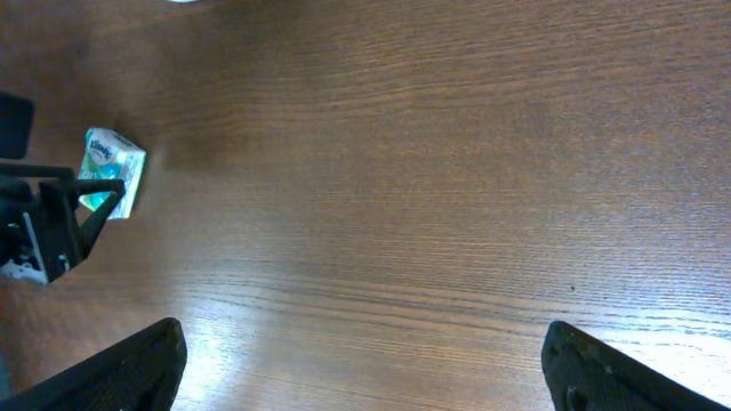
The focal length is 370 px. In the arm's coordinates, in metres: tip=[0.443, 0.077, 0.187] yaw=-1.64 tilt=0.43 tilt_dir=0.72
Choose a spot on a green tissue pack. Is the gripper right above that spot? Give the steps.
Green tissue pack: pixel (112, 155)
Spot straight below the gripper: (444, 220)
Error right in the picture: about -0.300 m
Error up in the picture: about 0.047 m
Picture right, in the arm's axes = (cos(yaw), sin(yaw)) = (cos(-1.64), sin(-1.64)) = (-0.069, -0.998)
Picture up, in the arm's axes = (-sin(yaw), cos(yaw)) = (0.998, -0.069)
Move = error right * picture right + error up * picture up = -0.300 * (-0.069, -0.998) + 0.047 * (0.998, -0.069) = (0.068, 0.296) m
Goal = tip + move = (0.443, 0.077) + (0.068, 0.296) = (0.511, 0.373) m
Distance to move = sqrt(0.068^2 + 0.296^2) = 0.304 m
Lined up (within 0.02 m)? 0.304 >= 0.02, so no
